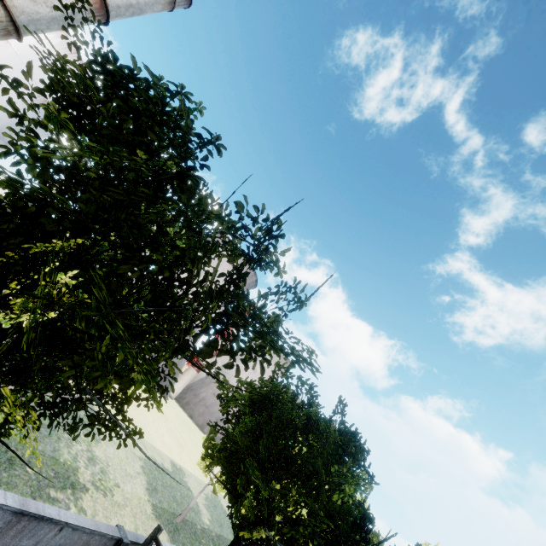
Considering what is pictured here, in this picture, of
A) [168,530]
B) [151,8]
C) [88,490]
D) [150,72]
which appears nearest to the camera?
[150,72]

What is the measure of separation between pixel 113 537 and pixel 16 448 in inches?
416

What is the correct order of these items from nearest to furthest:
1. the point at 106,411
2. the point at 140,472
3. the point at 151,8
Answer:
the point at 106,411
the point at 140,472
the point at 151,8

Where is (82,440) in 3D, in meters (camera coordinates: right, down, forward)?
(-10.33, 9.09, 14.80)

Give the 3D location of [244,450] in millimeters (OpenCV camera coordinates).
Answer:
(-1210, 7529, 11555)

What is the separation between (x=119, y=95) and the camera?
4.09 meters

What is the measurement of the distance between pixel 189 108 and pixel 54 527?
6.75 meters

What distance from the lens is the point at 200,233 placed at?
7.26 metres

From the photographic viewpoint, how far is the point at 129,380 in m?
5.30

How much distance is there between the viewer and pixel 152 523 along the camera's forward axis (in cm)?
1434

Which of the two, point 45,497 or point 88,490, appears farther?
point 88,490

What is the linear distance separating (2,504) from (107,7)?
5237 cm

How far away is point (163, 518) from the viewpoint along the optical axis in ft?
52.4

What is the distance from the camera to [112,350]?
461 cm

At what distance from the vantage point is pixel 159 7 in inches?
1574

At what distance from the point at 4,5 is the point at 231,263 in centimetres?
4533

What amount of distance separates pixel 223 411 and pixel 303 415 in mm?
4250

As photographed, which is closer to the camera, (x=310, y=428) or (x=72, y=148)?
(x=72, y=148)

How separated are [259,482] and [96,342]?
911 cm

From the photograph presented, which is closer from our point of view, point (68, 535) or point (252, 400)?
point (68, 535)

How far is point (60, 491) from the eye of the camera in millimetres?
10203

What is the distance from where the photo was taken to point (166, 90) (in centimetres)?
386

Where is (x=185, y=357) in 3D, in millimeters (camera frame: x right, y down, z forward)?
(-1838, 1784, 5738)
